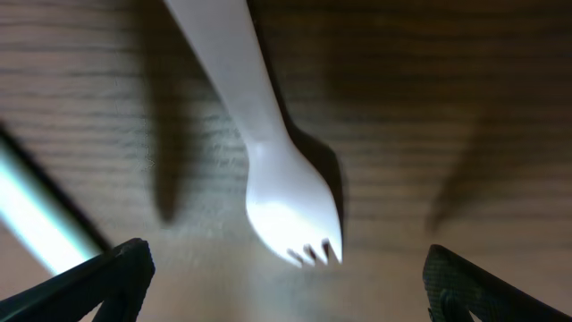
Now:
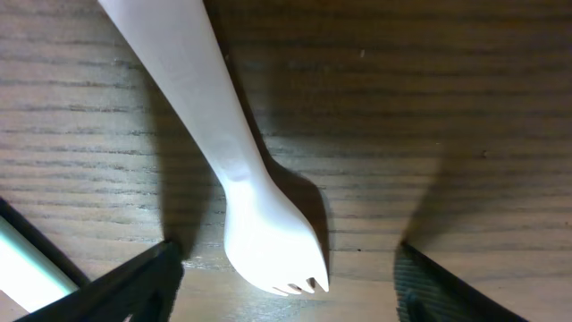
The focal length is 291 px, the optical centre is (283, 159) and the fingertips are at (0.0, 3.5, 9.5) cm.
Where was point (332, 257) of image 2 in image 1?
[347, 226]
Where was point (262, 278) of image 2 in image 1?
[279, 240]
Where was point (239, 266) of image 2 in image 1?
[259, 226]
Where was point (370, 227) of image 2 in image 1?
[390, 195]
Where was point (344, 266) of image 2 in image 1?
[360, 235]
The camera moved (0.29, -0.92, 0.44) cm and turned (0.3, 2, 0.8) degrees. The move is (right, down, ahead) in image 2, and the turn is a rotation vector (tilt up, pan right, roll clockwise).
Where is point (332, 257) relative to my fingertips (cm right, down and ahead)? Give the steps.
In image 1: (347, 226)
Lens distortion: small
Without the rotation = (347, 226) rotated by (-0.3, -2, -0.8) degrees = (337, 226)
Shift in y = 226 - 257 = -31 px
Pixels from centre = 226 - 159 = 67 px
Depth = (focal length * move down - pixels from centre * move ahead) / shift = (291 * (-0.92) - 67 * 0.44) / (-31) = (-267.72 - 29.48) / (-31) = -297.2 / (-31) = 9.6 cm
Right of the camera = (x - centre x) * depth / focal length = (332 - 283) * 9.6 / 291 = 1.6 cm
Down from the camera = (y - centre y) * depth / focal length = (257 - 159) * 9.6 / 291 = 3.2 cm
From the fingertips = (right, down, depth) - fingertips = (1.6, 3.2, 9.6) - (0.0, 3.5, 9.5) = (1.6, -0.3, 0.1) cm
Would closing now pinch that exact spot? yes
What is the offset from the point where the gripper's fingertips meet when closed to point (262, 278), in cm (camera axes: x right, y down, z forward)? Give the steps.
In image 1: (279, 240)
Lens distortion: small
Without the rotation = (279, 240) rotated by (-0.3, -2, -0.8) degrees = (270, 242)
Shift in y = 242 - 278 = -36 px
Pixels from centre = 242 - 159 = 83 px
Depth = (focal length * move down - pixels from centre * move ahead) / shift = (291 * (-0.92) - 83 * 0.44) / (-36) = (-267.72 - 36.52) / (-36) = -304.24 / (-36) = 8.5 cm
Right of the camera = (x - centre x) * depth / focal length = (262 - 283) * 8.5 / 291 = -0.6 cm
Down from the camera = (y - centre y) * depth / focal length = (278 - 159) * 8.5 / 291 = 3.5 cm
From the fingertips = (right, down, depth) - fingertips = (-0.6, 3.5, 8.5) - (0.0, 3.5, 9.5) = (-0.6, 0.0, -1.0) cm
Would closing now pinch that exact spot? yes
